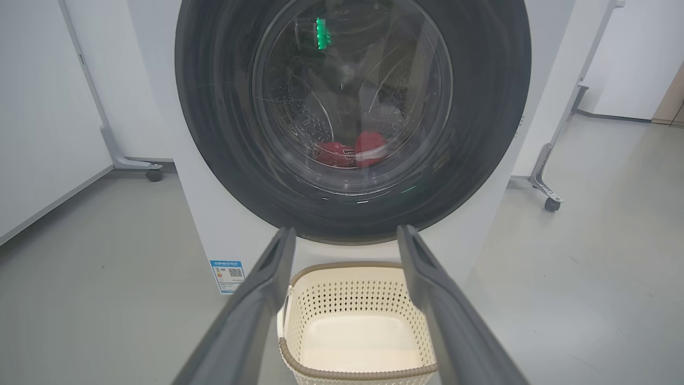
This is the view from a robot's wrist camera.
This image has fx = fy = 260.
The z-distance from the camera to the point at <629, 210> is 100.4 centimeters.
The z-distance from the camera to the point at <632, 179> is 126.1 centimeters.
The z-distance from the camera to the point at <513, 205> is 101.2 centimeters.
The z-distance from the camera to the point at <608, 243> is 83.2 centimeters.
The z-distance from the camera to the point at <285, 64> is 38.8 centimeters.
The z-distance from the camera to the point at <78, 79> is 79.2 centimeters.
